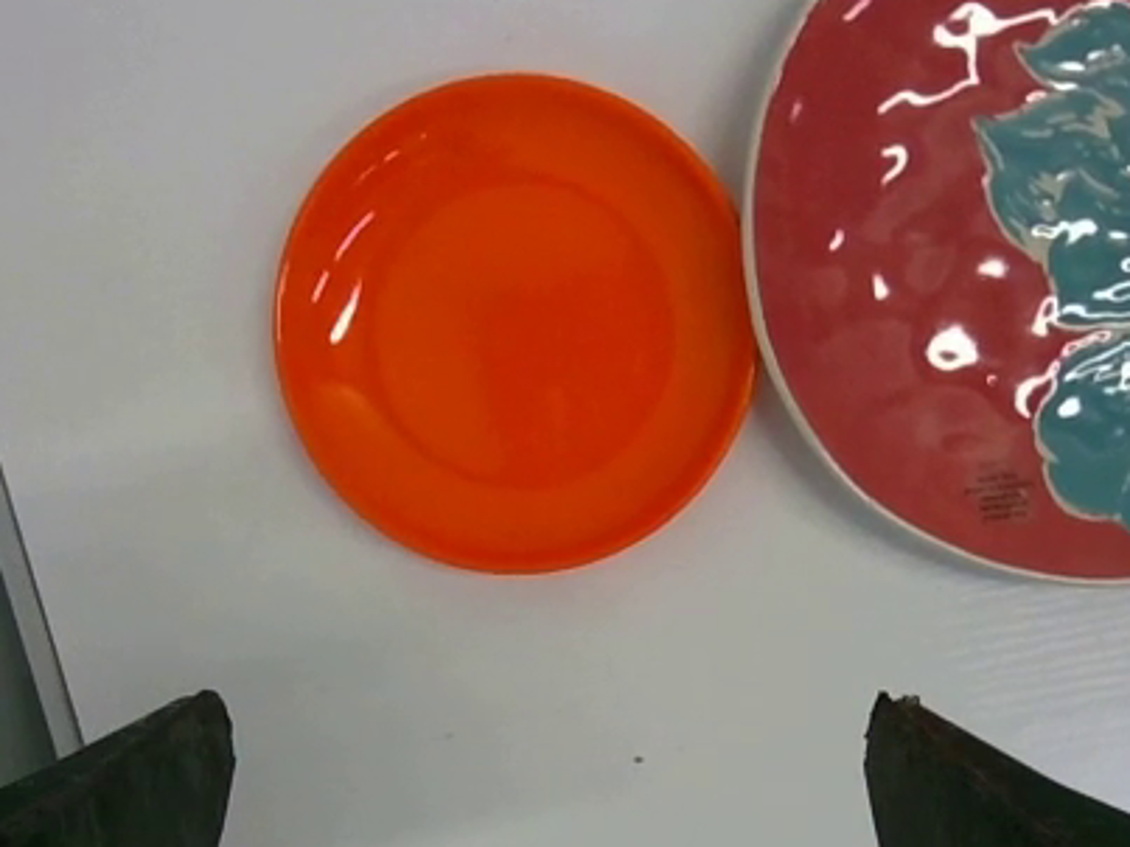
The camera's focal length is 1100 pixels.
<question>What's the actual width across the orange plate at (517,354)?</question>
<answer>14.7 centimetres</answer>
